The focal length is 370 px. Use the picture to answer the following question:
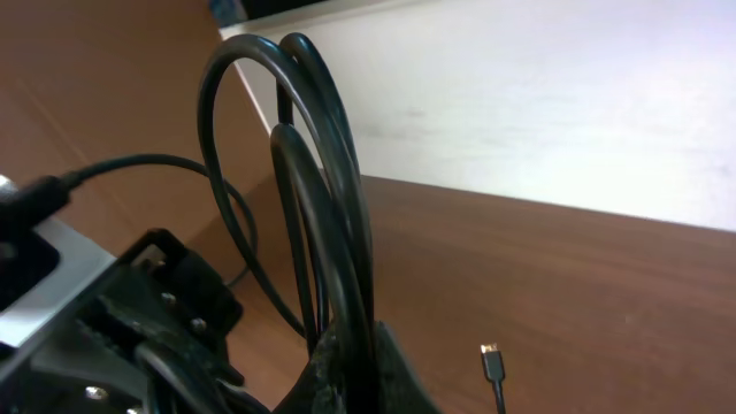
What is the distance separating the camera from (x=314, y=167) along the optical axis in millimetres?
80

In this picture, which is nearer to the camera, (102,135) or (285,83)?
(285,83)

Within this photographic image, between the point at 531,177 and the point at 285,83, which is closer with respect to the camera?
the point at 285,83

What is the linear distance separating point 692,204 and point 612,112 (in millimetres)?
176

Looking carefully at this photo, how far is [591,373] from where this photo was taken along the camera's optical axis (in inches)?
16.73

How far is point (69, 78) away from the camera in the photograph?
0.710 meters

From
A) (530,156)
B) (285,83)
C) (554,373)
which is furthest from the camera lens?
(530,156)

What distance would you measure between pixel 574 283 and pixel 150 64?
92.0 cm

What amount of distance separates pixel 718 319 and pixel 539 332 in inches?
7.63

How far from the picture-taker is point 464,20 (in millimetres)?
555

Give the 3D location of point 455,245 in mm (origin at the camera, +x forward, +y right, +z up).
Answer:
(651, 159, -70)

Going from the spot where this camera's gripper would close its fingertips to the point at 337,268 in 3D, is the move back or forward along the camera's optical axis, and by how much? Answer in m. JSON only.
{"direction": "back", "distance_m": 0.019}

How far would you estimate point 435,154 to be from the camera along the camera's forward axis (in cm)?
75.6

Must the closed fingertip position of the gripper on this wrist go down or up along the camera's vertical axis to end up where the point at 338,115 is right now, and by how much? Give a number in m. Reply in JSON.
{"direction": "up", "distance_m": 0.054}

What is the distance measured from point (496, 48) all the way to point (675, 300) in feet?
1.351

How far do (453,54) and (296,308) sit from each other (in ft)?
1.633

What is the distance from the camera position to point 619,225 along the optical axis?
22.77 inches

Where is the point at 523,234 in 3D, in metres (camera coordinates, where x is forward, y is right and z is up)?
(0.626, 0.267, -0.048)

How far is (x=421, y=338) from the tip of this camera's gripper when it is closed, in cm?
46.5

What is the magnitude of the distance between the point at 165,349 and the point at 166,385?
0.55 inches

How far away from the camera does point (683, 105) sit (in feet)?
1.498

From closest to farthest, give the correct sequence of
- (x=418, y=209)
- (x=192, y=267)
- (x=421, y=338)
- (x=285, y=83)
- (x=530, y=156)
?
1. (x=285, y=83)
2. (x=192, y=267)
3. (x=421, y=338)
4. (x=530, y=156)
5. (x=418, y=209)

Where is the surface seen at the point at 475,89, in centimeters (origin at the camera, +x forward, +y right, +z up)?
(61.3, 18.2, 19.1)

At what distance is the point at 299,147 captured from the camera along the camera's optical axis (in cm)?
8.3

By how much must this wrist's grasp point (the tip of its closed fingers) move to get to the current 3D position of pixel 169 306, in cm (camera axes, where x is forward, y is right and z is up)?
(7.7, -9.1, -1.2)

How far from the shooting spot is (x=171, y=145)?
34.58 inches

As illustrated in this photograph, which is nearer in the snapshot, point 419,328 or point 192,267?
point 192,267
